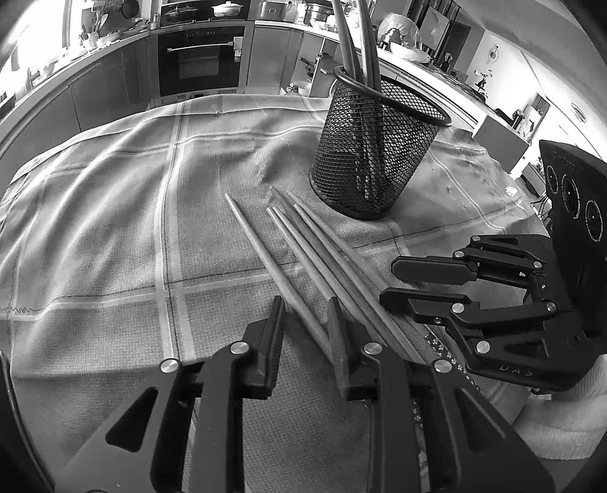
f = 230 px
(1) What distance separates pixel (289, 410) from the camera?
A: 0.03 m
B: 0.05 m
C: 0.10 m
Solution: C
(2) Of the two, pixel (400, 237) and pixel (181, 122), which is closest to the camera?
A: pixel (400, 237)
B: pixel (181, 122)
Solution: A
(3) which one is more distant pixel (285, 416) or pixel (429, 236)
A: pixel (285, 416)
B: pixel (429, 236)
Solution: B
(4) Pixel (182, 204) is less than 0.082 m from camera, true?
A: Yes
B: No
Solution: B
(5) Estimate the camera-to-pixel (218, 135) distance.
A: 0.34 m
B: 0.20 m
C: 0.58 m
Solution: B
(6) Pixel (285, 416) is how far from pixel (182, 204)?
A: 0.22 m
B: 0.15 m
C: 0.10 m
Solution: B
